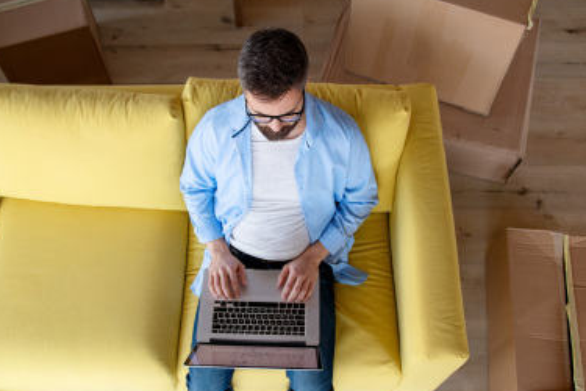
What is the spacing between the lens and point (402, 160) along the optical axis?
5.42 ft

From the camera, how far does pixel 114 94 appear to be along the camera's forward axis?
1.61 m

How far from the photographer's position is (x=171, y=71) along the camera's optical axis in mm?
2500

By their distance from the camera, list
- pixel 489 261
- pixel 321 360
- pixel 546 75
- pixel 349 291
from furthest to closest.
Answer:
pixel 546 75, pixel 489 261, pixel 349 291, pixel 321 360

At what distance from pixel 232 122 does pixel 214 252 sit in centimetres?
36

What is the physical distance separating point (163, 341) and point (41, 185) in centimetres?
61

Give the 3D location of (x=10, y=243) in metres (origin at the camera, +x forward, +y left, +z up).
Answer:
(1.70, 0.88, -0.15)

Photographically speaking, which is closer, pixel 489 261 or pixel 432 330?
pixel 432 330

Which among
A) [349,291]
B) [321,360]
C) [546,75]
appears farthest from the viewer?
[546,75]

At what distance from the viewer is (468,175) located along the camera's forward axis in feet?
7.60

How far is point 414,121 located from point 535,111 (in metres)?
1.05

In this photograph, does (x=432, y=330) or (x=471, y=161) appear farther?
(x=471, y=161)

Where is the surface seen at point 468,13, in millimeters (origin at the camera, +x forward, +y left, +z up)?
(1740, -520, 538)

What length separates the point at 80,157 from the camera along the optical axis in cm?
162

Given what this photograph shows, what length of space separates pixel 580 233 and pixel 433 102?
3.17 feet

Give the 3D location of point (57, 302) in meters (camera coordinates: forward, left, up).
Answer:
(1.60, 0.69, -0.31)

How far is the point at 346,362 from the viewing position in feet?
5.06

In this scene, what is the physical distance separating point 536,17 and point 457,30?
768 millimetres

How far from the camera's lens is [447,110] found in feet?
7.09

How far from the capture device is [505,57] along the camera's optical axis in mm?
1845

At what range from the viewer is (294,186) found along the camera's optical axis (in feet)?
4.86

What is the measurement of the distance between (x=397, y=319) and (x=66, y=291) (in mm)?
977

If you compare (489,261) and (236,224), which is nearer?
(236,224)
